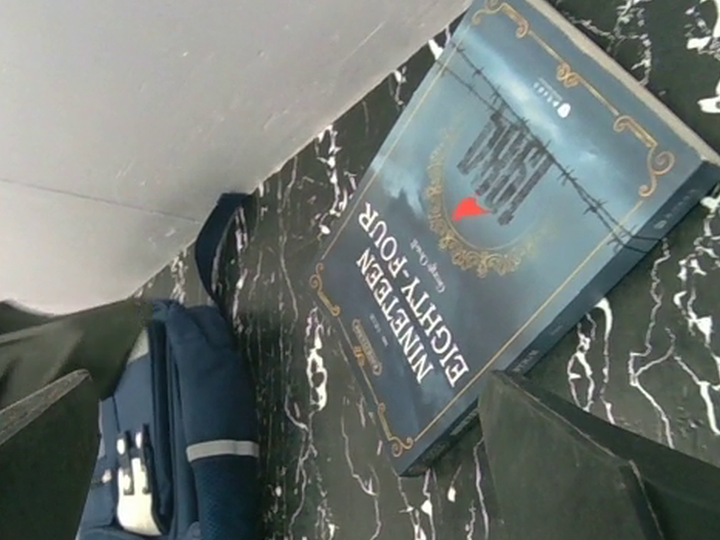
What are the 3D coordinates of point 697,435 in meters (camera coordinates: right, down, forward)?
(0.119, 0.059, 0.244)

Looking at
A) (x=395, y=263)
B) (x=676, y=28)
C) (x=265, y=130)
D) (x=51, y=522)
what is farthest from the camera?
(x=265, y=130)

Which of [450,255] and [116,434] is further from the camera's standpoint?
[116,434]

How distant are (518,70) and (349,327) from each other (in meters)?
0.172

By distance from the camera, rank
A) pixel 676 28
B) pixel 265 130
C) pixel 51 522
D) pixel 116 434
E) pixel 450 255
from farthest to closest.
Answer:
pixel 116 434 → pixel 265 130 → pixel 450 255 → pixel 676 28 → pixel 51 522

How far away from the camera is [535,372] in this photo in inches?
12.09

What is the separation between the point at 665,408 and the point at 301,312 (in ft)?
0.938

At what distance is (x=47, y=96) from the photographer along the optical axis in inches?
17.44

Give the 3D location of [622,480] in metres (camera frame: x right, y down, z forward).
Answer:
(0.033, 0.027, 0.087)

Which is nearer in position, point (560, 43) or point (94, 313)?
point (560, 43)

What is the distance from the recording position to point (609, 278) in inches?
10.79

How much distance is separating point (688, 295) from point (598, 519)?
0.609ft

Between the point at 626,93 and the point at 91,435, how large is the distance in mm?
230

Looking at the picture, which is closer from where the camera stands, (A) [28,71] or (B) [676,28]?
(B) [676,28]

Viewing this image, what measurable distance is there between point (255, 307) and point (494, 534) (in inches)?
11.91

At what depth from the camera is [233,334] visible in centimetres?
58.8

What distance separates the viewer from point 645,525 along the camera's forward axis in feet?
0.266

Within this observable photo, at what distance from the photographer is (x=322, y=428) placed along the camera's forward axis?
0.450 m

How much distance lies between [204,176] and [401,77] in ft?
0.718

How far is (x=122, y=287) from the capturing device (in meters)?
0.876

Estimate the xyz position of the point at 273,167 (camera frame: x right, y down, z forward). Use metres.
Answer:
(-0.073, -0.085, 0.555)

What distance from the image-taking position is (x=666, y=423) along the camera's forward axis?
254 mm

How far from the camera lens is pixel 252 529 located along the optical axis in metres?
0.482
